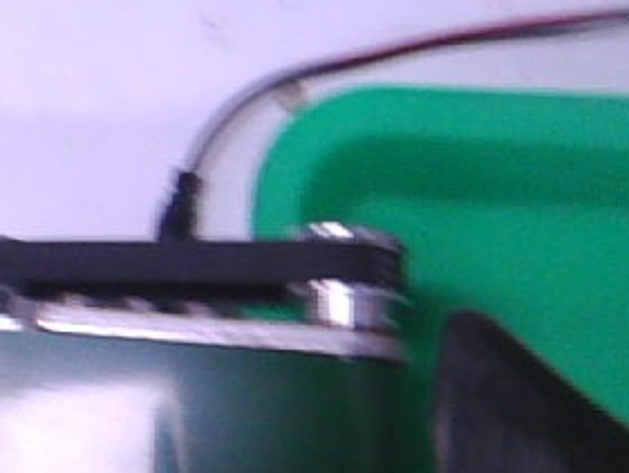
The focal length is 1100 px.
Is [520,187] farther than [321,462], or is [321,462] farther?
[520,187]

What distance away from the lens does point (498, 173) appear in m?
0.309

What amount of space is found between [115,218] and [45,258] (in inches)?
2.05

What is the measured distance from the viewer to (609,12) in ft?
1.107

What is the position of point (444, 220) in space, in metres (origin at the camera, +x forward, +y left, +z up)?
(0.318, -0.036, 0.005)

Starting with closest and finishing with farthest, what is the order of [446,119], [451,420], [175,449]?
[451,420] → [175,449] → [446,119]

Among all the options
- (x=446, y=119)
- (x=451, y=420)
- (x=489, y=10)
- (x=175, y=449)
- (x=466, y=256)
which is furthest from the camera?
(x=489, y=10)

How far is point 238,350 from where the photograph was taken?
24.4cm

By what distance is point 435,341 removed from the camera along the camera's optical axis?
1.024ft

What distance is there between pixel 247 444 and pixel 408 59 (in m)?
0.140

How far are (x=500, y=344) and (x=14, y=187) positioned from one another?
9.15 inches

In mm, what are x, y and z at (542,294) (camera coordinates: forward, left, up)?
(319, -62, -15)

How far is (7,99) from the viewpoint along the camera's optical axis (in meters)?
0.324

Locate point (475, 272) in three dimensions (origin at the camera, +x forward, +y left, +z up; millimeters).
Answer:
(318, -44, -9)

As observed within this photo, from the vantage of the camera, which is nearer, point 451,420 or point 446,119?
point 451,420

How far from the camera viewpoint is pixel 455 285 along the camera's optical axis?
0.316m

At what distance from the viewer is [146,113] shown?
324 millimetres

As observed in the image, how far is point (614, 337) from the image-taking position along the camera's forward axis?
31.8 centimetres

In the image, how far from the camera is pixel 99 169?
12.50 inches

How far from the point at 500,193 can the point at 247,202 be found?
0.070 metres

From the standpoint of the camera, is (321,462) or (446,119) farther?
(446,119)

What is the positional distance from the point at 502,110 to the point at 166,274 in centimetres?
10.3

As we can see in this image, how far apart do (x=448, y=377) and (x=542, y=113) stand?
7.86 inches
